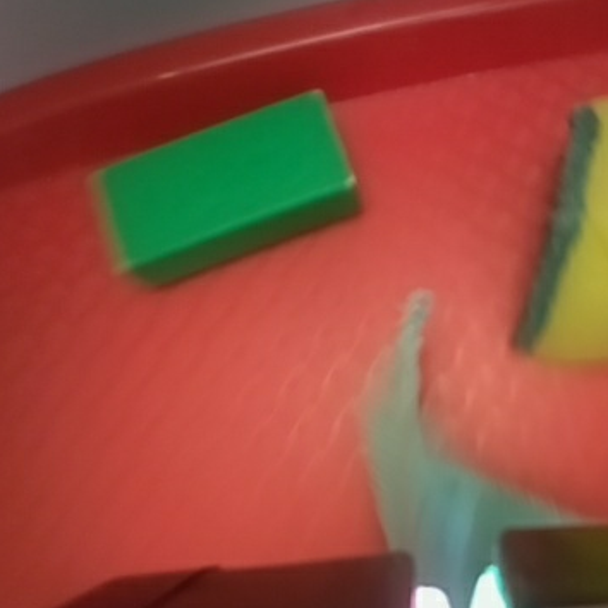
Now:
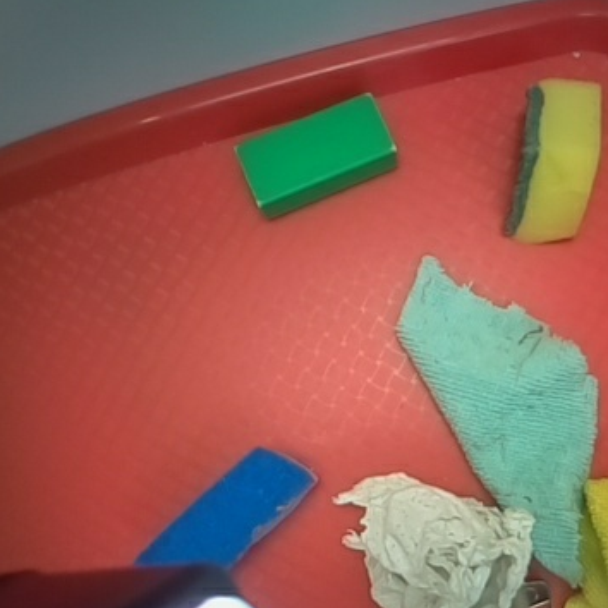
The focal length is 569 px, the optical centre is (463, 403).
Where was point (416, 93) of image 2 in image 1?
[404, 95]
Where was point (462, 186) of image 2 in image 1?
[467, 246]
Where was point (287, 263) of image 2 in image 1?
[176, 359]
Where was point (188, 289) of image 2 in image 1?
[25, 391]
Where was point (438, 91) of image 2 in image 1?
[440, 94]
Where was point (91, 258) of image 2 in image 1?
out of view
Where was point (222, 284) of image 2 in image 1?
[75, 386]
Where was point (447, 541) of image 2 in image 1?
out of view
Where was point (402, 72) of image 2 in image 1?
[381, 61]
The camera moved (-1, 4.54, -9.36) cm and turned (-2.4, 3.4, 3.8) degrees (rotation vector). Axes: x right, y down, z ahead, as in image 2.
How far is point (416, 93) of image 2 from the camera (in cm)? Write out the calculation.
Match in image 1: (404, 95)
Lens distortion: too large to triangulate
Depth ≈ 23.8 cm
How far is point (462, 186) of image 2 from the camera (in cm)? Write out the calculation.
Match in image 1: (467, 246)
Lens distortion: small
Corrected for the turn = (467, 246) rotated by (2.4, -3.4, -3.8) degrees = (422, 221)
Parallax in x = 422 - 462 = -40 px
Pixels from centre = 422 - 463 = -41 px
Depth = (focal length × move right - pixels from centre × move ahead) / parallax = (569 × (-1) - (-41) × (-9.36)) / (-40) = (-569 - 383.76) / (-40) = -952.76 / (-40) = 23.8 cm
